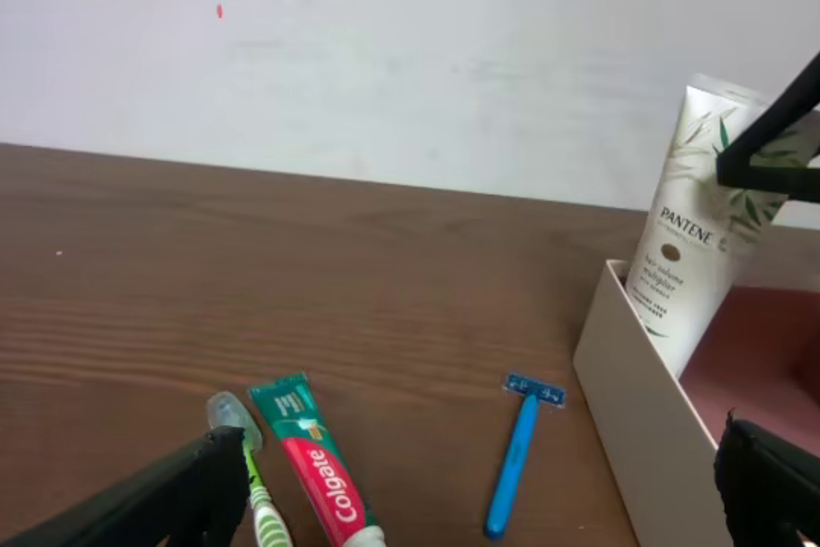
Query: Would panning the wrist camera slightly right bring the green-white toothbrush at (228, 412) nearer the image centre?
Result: No.
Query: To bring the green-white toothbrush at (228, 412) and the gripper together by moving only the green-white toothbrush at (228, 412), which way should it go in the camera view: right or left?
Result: Right.
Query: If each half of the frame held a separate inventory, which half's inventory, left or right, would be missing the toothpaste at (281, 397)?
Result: Right.
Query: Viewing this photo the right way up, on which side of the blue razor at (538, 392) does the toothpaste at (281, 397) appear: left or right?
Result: Left.
